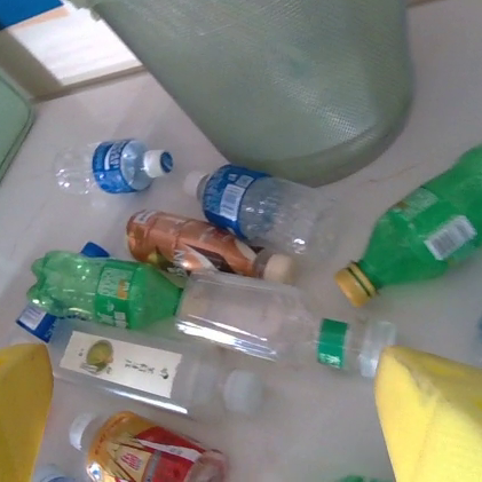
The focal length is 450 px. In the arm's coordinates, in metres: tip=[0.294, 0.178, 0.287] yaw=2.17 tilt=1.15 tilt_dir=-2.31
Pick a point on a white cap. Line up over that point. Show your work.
White cap: at (244, 389)
Where the gripper would land: (401, 478)
Offset right in the picture ~ -0.091 m
Offset up in the picture ~ 0.056 m
Picture right, in the arm's axes = (cos(yaw), sin(yaw)) = (cos(2.17), sin(2.17)) = (-0.564, 0.826)
Picture up, in the arm's axes = (-sin(yaw), cos(yaw)) = (-0.826, -0.564)
Move = offset right * picture right + offset up * picture up = -0.091 * (-0.564, 0.826) + 0.056 * (-0.826, -0.564) = (0.005, -0.107) m
Target = tip + move = (0.294, 0.178) + (0.005, -0.107) = (0.299, 0.071) m
Length of the move = sqrt(0.005**2 + (-0.107)**2) = 0.107 m
Lined up before moving (within 0.02 m)? 0.107 >= 0.02, so no
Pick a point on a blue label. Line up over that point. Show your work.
Blue label: at (226, 189)
Where the gripper would land: (401, 478)
Offset right in the picture ~ -0.091 m
Offset up in the picture ~ 0.223 m
Picture right, in the arm's axes = (cos(yaw), sin(yaw)) = (cos(2.17), sin(2.17)) = (-0.564, 0.826)
Picture up, in the arm's axes = (-sin(yaw), cos(yaw)) = (-0.826, -0.564)
Move = offset right * picture right + offset up * picture up = -0.091 * (-0.564, 0.826) + 0.223 * (-0.826, -0.564) = (-0.133, -0.201) m
Target = tip + move = (0.294, 0.178) + (-0.133, -0.201) = (0.161, -0.023) m
Length of the move = sqrt((-0.133)**2 + (-0.201)**2) = 0.241 m
Lined up before moving (within 0.02 m)? 0.241 >= 0.02, so no
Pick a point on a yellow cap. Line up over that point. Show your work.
Yellow cap: at (350, 278)
Where the gripper would land: (401, 478)
Offset right in the picture ~ -0.001 m
Offset up in the picture ~ 0.124 m
Picture right, in the arm's axes = (cos(yaw), sin(yaw)) = (cos(2.17), sin(2.17)) = (-0.564, 0.826)
Picture up, in the arm's axes = (-sin(yaw), cos(yaw)) = (-0.826, -0.564)
Move = offset right * picture right + offset up * picture up = -0.001 * (-0.564, 0.826) + 0.124 * (-0.826, -0.564) = (-0.102, -0.071) m
Target = tip + move = (0.294, 0.178) + (-0.102, -0.071) = (0.192, 0.107) m
Length of the move = sqrt((-0.102)**2 + (-0.071)**2) = 0.124 m
Lined up before moving (within 0.02 m)? 0.124 >= 0.02, so no
